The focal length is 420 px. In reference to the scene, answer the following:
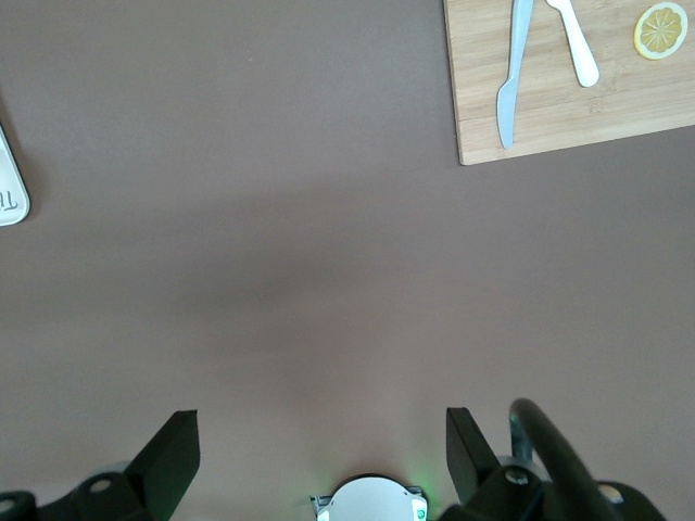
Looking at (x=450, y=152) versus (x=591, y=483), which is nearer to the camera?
(x=591, y=483)

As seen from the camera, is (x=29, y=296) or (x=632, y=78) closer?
(x=632, y=78)

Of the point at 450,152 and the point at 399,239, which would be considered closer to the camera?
the point at 450,152

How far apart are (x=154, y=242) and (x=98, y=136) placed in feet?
0.50

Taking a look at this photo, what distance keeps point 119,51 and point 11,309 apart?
15.85 inches

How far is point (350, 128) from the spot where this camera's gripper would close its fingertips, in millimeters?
433

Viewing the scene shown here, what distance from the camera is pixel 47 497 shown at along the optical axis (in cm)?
70.8

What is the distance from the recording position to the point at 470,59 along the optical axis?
1.647 feet

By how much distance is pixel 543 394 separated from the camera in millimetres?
650

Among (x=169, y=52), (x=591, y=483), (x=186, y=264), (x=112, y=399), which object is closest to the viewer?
(x=591, y=483)

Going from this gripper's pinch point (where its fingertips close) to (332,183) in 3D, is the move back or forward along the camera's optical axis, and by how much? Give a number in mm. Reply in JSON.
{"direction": "forward", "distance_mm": 388}

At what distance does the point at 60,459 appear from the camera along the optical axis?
68.7cm

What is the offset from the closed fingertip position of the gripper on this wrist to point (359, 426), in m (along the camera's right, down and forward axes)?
(0.027, 0.201, 0.504)

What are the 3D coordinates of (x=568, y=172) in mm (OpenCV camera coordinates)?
(286, -118, 547)

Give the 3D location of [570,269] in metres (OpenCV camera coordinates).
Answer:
(0.310, 0.010, 0.587)

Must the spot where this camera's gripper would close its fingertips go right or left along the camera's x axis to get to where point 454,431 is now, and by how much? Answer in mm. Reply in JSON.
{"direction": "right", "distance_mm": 45}

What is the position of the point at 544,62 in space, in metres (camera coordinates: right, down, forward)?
(0.235, -0.241, 0.502)

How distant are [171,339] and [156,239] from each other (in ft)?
0.50

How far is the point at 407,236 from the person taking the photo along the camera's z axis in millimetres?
573

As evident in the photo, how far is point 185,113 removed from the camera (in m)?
0.53

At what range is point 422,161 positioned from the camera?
21.38 inches

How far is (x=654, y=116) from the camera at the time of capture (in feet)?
1.71

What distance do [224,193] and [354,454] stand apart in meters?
0.46

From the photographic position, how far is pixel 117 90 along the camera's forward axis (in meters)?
0.52

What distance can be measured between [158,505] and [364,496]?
636 millimetres

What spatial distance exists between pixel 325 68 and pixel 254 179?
16.4cm

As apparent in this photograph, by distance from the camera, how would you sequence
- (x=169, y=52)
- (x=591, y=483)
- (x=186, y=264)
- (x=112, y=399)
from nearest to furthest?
1. (x=591, y=483)
2. (x=169, y=52)
3. (x=186, y=264)
4. (x=112, y=399)
